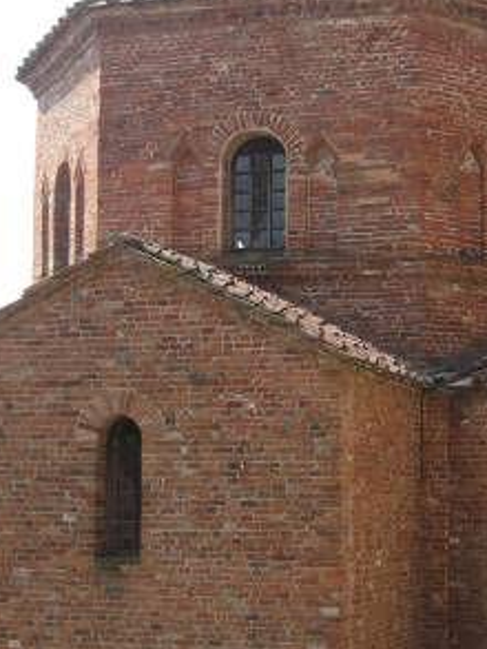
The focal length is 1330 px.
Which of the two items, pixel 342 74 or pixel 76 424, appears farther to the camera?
pixel 342 74

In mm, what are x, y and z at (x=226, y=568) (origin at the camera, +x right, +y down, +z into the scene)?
(-148, 2180, 11876)

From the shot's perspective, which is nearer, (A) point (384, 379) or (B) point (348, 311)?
(A) point (384, 379)

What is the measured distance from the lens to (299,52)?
52.6 feet

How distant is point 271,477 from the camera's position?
11875 millimetres

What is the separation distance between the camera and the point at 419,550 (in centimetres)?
1391

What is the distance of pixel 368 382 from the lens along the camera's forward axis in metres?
12.5

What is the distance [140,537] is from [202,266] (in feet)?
8.77

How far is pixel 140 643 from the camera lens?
12097 millimetres

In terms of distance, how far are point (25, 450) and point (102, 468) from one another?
783 millimetres

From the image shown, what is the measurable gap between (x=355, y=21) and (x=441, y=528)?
6123 millimetres

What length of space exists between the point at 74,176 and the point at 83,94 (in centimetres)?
109

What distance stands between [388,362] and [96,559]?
11.6ft

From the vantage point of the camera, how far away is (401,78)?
1555 centimetres

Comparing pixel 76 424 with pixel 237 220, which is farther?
pixel 237 220

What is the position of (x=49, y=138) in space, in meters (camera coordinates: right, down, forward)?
(-2.71, -2.61, 18.99)

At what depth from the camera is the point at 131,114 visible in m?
16.7

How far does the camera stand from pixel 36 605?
12.6 metres

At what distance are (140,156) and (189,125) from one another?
729 millimetres

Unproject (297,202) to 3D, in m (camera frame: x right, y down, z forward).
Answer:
(0.65, -1.45, 15.80)

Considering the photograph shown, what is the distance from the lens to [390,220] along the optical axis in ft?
50.5
